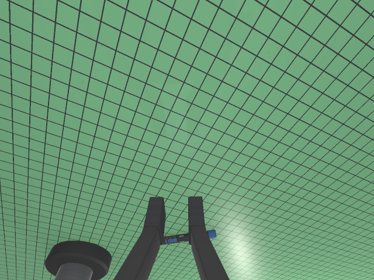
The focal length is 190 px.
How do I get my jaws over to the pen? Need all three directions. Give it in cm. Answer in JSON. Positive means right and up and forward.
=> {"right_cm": 0.5, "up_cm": -13.5, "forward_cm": 5.8}
